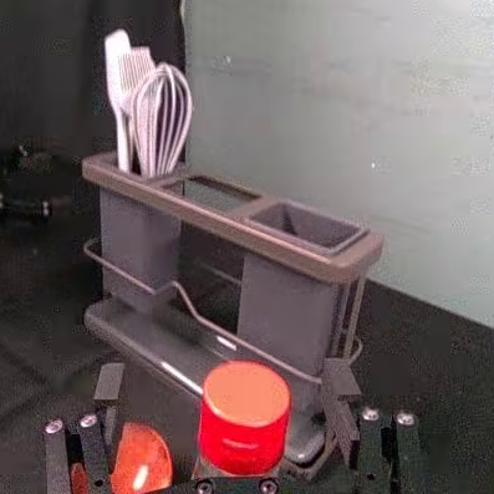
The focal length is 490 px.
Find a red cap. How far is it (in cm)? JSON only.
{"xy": [245, 397], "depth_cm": 15.5}
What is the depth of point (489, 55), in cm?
67.3
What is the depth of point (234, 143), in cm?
100.6
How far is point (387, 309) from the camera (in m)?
0.51
